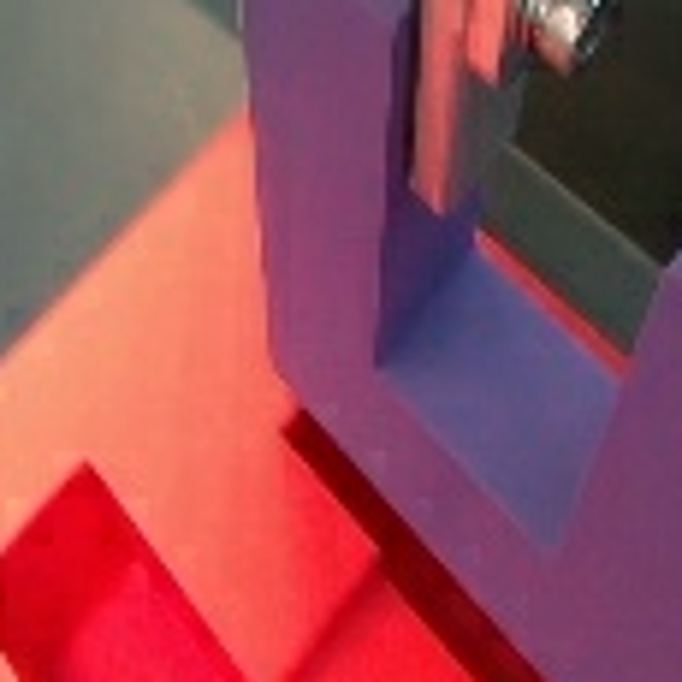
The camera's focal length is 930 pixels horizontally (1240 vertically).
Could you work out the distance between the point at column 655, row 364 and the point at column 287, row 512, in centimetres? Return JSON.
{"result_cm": 10.6}

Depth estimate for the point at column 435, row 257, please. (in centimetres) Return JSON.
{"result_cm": 17.7}

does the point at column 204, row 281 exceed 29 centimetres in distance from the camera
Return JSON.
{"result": false}

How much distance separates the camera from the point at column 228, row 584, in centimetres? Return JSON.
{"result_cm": 20.1}

